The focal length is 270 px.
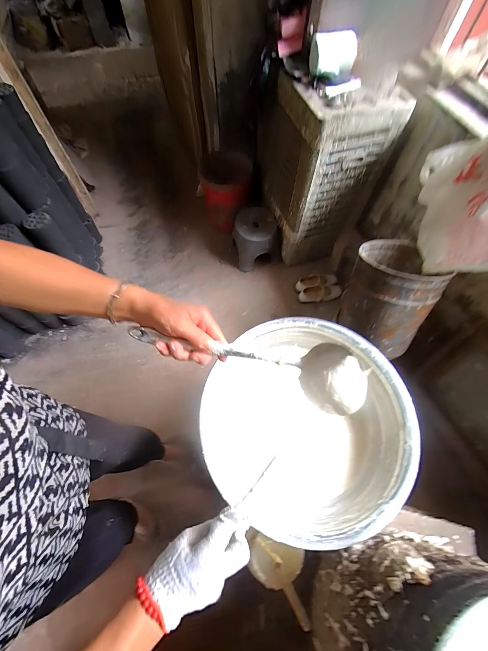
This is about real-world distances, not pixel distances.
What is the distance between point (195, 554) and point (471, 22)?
191.2 centimetres

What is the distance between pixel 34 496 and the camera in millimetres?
265

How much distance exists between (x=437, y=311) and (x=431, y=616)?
1159 millimetres

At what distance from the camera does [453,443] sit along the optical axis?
1220 mm

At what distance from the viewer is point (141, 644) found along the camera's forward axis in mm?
300

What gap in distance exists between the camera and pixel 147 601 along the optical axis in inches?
12.47

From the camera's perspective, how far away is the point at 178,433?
119.7cm

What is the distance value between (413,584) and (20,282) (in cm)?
74.5

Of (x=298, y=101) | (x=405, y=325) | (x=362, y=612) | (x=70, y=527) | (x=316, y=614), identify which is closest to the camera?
(x=70, y=527)

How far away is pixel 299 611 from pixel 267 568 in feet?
0.371

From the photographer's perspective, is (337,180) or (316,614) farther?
(337,180)

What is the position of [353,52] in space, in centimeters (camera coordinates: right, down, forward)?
(43.5, -108.6, 107.6)

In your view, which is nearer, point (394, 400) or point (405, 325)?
point (394, 400)

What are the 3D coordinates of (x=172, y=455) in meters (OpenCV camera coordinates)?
(-0.311, 0.565, 1.170)

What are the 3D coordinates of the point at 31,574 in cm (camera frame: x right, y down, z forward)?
(-27.5, 32.2, 34.9)

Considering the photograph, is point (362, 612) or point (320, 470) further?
point (320, 470)

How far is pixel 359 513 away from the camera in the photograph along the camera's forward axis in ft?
2.005

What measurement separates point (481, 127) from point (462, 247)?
963 millimetres

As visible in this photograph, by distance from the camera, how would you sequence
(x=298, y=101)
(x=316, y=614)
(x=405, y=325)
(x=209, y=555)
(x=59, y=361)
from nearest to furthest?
(x=209, y=555)
(x=316, y=614)
(x=405, y=325)
(x=298, y=101)
(x=59, y=361)

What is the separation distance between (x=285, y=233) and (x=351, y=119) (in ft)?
1.981

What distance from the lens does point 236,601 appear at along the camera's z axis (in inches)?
39.80

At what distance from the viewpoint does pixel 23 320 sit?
1.438m

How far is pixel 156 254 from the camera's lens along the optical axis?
1778mm
